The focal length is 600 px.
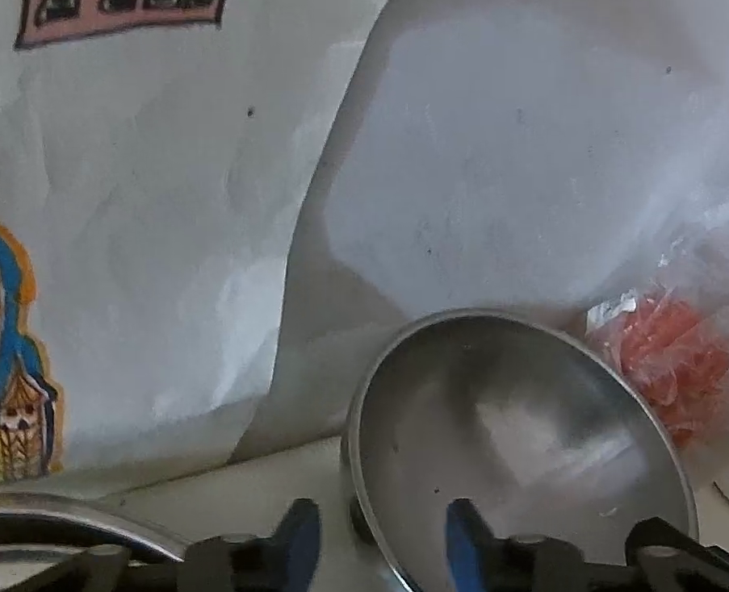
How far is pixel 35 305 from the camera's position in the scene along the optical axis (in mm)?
116

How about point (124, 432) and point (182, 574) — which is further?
point (124, 432)

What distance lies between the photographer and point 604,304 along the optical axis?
0.253 metres

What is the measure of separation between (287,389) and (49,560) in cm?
9.1

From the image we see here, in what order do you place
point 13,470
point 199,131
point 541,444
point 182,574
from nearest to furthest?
point 182,574
point 199,131
point 13,470
point 541,444

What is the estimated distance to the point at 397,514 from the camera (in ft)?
0.513

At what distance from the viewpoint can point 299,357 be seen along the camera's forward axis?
0.183 m

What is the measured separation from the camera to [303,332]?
0.176m

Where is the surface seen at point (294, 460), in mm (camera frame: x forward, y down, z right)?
(209, 59, -25)

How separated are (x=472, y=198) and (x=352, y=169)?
45mm

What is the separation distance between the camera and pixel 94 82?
9.3 centimetres

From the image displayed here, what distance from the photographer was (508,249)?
0.201 meters

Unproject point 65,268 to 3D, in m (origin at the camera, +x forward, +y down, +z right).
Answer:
(0.116, -0.007, -0.062)

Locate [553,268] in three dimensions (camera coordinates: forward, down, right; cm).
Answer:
(22.6, -1.1, 7.3)

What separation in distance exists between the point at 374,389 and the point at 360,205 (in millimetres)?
52

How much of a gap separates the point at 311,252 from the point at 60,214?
67 millimetres

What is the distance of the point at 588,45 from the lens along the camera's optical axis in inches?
5.71

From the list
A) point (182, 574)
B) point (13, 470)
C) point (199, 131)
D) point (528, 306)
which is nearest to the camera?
point (182, 574)

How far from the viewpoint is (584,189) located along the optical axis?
196mm

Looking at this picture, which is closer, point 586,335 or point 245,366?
point 245,366

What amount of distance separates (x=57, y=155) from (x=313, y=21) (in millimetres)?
53

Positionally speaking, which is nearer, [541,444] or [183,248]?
[183,248]

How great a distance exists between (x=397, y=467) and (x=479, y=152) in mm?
90
